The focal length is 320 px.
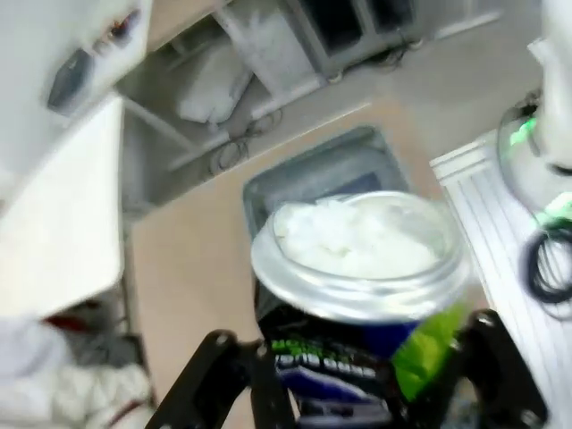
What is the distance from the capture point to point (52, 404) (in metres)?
0.456

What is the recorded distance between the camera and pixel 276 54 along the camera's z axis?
1405 millimetres

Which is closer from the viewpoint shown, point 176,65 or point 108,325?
point 108,325

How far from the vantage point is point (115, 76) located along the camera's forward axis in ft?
3.579

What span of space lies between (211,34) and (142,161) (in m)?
1.050

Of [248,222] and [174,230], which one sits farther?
[174,230]

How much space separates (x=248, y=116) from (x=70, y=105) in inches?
37.82

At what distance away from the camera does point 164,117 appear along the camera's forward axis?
79.89 inches

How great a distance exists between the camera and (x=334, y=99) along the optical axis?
1.598 meters

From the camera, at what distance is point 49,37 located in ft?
4.428

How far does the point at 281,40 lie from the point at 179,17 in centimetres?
49.4

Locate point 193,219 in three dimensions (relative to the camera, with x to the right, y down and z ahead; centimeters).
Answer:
(-17.5, 0.0, 59.8)

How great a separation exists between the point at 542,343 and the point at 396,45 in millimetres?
1573

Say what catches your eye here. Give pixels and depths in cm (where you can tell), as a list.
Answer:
- basket (269, 183): 48.7 cm
- dark can (358, 295)

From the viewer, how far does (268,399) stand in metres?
0.083

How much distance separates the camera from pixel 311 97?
5.426 ft

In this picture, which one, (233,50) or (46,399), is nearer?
(46,399)

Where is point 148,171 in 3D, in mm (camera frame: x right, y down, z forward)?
(-897, -315, 1979)
